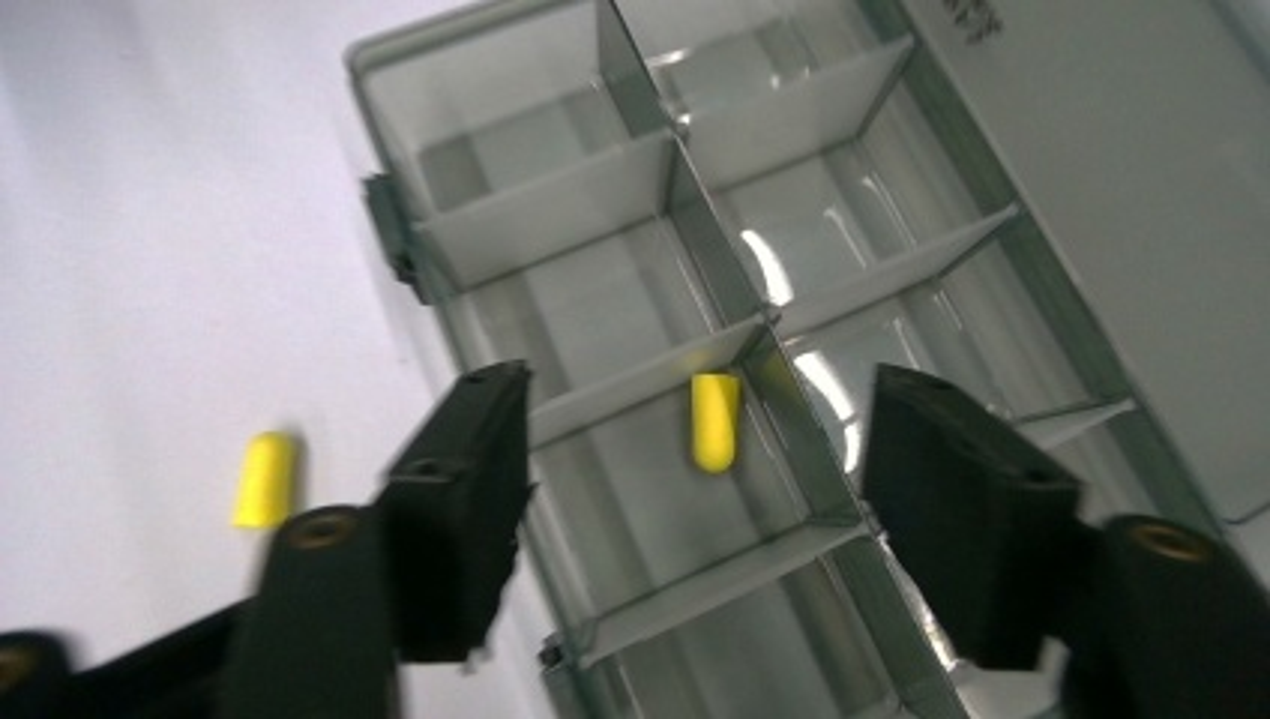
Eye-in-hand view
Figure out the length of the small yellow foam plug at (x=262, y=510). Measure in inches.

about 0.9 inches

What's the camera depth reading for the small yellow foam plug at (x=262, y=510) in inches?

about 6.3 inches

